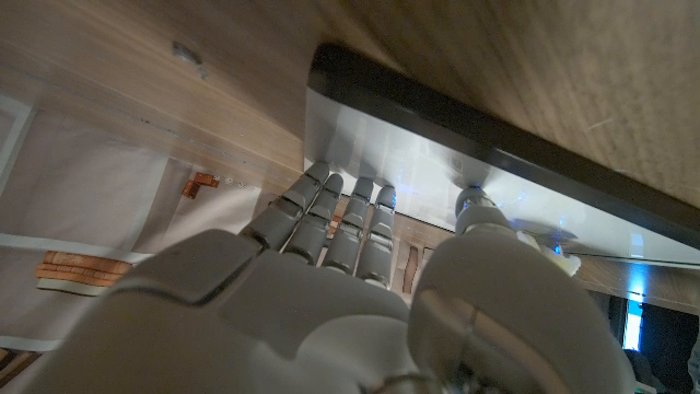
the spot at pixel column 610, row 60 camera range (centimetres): 8.0
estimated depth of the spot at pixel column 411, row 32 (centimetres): 9.1
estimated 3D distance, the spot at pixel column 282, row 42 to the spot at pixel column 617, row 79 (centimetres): 13.4
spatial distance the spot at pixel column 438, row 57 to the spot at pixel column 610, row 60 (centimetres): 5.5
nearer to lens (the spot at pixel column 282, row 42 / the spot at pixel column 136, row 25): spot at pixel column 282, row 42
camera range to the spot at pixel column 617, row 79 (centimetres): 8.5
